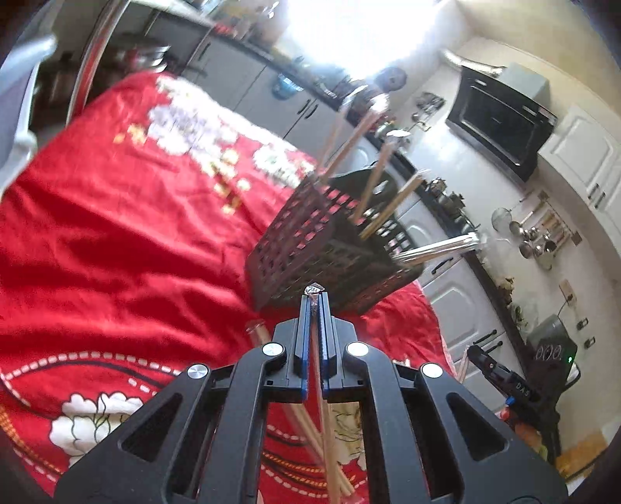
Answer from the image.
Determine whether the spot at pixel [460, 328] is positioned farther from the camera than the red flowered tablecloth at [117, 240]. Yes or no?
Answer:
yes
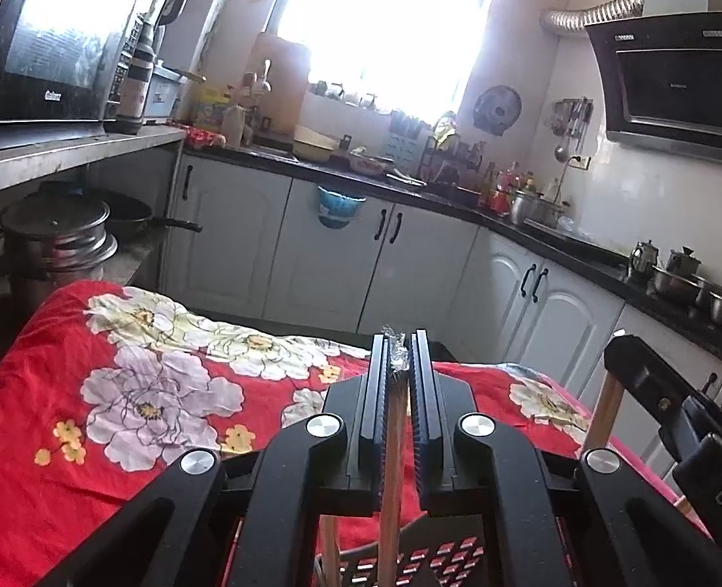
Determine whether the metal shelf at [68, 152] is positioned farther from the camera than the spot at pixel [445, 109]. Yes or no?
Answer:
no
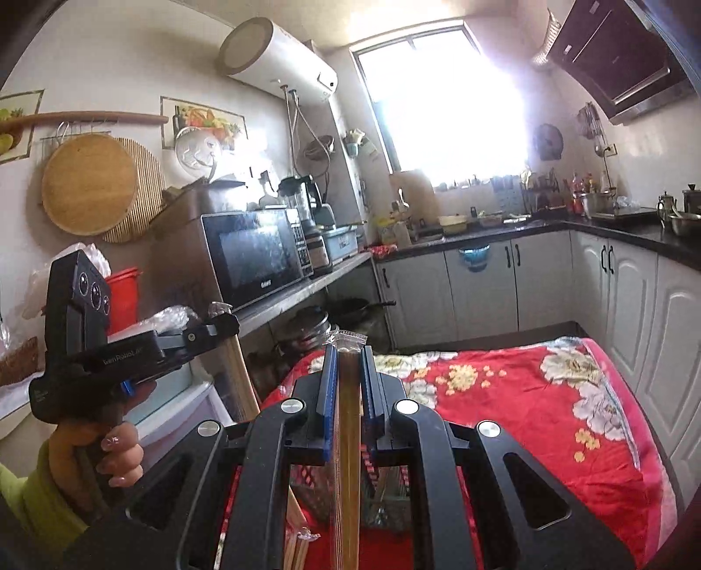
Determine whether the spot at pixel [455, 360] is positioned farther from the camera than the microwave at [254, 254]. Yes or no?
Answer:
no
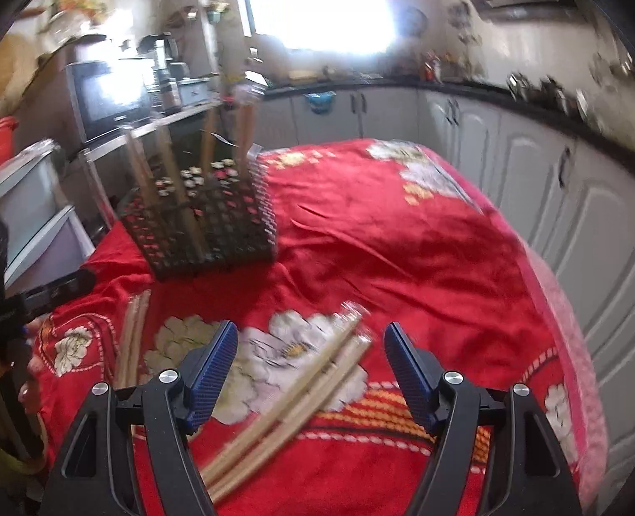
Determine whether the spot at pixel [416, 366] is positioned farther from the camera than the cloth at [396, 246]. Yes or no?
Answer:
no
